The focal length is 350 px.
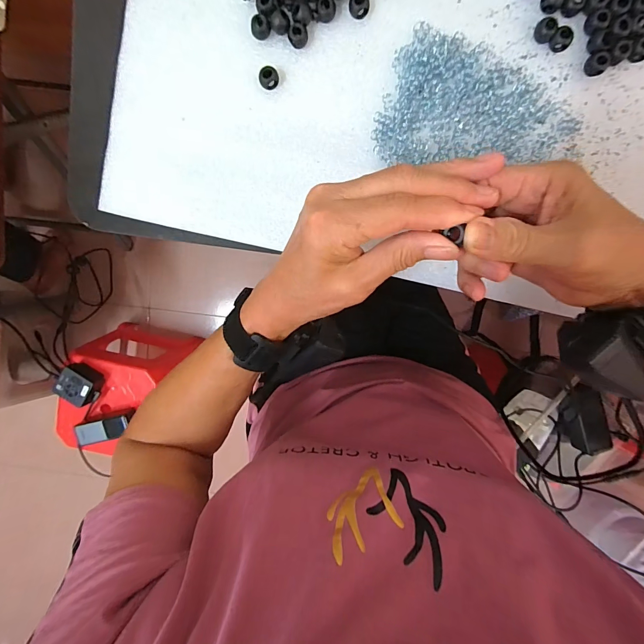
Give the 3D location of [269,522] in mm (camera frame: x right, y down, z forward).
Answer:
(-33, 127, 221)

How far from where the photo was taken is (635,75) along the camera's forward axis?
10.78 inches

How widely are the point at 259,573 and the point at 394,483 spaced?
10.6cm

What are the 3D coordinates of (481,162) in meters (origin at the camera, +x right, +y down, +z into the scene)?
(0.088, -0.087, 0.191)

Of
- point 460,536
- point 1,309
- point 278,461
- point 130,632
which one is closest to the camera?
point 130,632

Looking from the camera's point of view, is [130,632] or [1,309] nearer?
[130,632]

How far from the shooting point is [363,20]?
0.275 m

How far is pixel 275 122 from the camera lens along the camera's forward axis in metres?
0.290

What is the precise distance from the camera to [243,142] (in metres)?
0.292

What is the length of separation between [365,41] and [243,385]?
29.7 cm

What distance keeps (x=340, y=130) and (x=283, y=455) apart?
270 millimetres

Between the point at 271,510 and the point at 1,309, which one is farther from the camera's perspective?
the point at 1,309

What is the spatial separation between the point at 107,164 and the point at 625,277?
0.385 metres

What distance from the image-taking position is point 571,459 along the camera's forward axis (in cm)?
74.5

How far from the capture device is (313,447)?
0.294m

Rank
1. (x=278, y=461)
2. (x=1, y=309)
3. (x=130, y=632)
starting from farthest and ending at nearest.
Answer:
(x=1, y=309), (x=278, y=461), (x=130, y=632)

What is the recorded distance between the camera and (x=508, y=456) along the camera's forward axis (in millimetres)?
431

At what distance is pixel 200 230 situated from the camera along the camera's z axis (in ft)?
1.006

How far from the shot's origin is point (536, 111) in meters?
0.273

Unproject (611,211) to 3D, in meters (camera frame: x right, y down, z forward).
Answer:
(0.152, -0.058, 0.183)

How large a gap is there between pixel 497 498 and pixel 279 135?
32.8 cm

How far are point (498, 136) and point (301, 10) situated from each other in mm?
180

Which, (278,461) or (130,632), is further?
(278,461)
